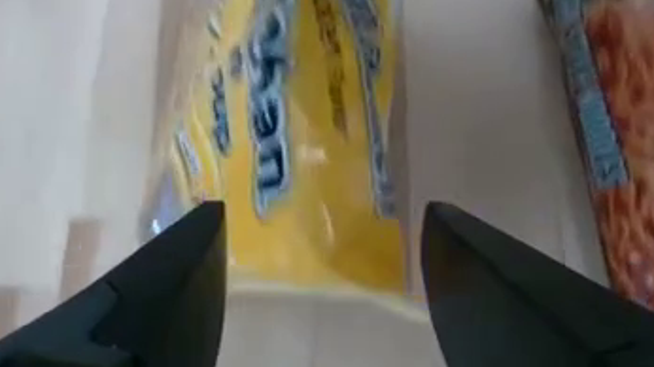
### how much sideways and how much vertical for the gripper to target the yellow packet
left by 1.0 cm and up by 0.7 cm

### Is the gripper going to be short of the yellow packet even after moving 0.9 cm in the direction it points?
yes

